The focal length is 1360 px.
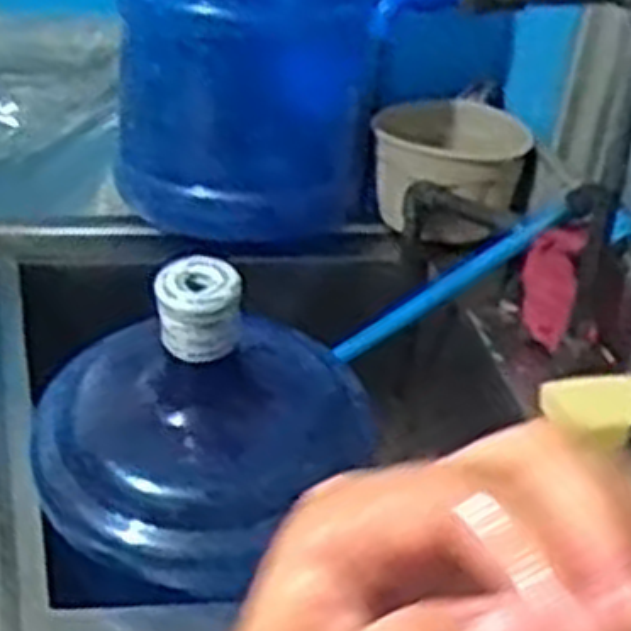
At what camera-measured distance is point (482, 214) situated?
1.396 meters

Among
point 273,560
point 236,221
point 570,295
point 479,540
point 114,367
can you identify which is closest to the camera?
point 479,540

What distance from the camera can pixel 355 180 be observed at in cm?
156.3

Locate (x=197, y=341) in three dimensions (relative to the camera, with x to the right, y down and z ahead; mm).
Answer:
(-81, 18, 931)

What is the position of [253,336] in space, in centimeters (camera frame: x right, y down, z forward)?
(-4.5, 1.5, 98.8)

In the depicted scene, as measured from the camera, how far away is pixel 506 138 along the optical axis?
1441mm

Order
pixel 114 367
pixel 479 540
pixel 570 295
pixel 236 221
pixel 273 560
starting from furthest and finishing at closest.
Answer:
pixel 236 221, pixel 570 295, pixel 114 367, pixel 273 560, pixel 479 540

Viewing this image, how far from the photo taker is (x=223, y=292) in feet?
3.015

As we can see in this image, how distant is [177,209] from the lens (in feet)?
4.525

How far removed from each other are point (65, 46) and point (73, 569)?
2.338 feet

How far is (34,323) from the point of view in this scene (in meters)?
1.440

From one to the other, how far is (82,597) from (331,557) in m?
0.683

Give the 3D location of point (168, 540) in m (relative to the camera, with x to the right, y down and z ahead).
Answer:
(-0.100, 0.153, 0.917)

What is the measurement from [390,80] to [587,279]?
0.338 meters

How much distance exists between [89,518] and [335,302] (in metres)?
0.553

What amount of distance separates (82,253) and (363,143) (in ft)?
1.168

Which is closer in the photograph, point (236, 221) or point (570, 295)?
point (570, 295)

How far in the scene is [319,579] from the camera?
0.894 feet

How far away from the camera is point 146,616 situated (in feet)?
3.017

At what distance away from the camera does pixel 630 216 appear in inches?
47.71

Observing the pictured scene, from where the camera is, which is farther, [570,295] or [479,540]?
[570,295]

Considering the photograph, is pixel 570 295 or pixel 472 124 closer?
pixel 570 295

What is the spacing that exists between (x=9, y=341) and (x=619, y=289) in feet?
2.099
